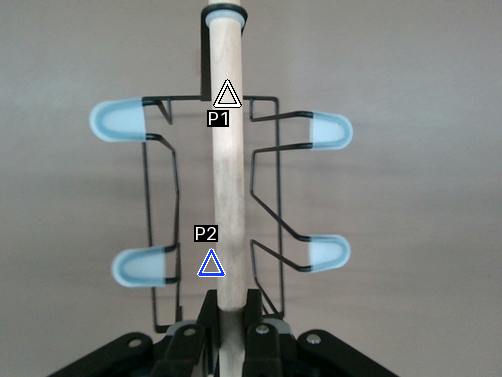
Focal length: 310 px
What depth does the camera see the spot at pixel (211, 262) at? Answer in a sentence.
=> The camera sees the spot at pixel (211, 262) at a depth of 15.8 in.
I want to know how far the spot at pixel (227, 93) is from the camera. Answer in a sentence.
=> Measured from the camera, the spot at pixel (227, 93) is 5.1 in away.
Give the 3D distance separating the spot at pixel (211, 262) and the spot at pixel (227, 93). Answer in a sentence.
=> As the crow flies, the spot at pixel (211, 262) to the spot at pixel (227, 93) is 12.1 in.
